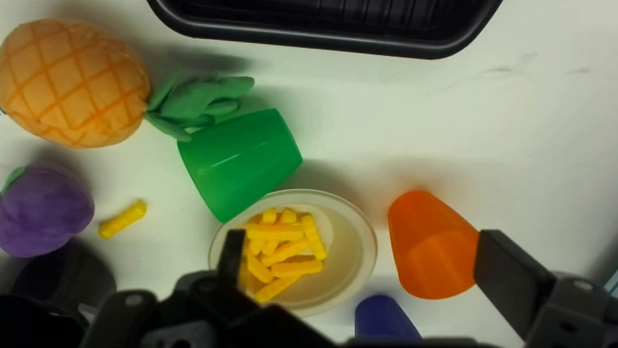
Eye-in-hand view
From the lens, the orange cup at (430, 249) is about 0.372 m away.
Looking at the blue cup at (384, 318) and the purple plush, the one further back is the blue cup.
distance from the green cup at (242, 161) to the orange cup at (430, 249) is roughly 0.185 m
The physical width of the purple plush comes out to 0.063 m.
